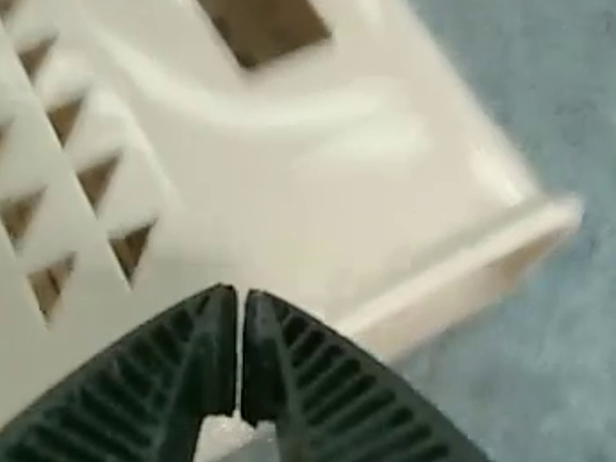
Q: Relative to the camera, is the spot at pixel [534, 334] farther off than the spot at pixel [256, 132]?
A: Yes.
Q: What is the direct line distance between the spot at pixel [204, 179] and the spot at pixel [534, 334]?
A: The distance is about 11.1 cm.
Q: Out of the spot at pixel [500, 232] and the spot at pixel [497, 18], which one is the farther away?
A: The spot at pixel [497, 18] lies farther out.
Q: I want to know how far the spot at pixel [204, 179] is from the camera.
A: It's roughly 15.2 cm from the lens.
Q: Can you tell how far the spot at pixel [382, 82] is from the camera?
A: Estimated at 16.2 cm.
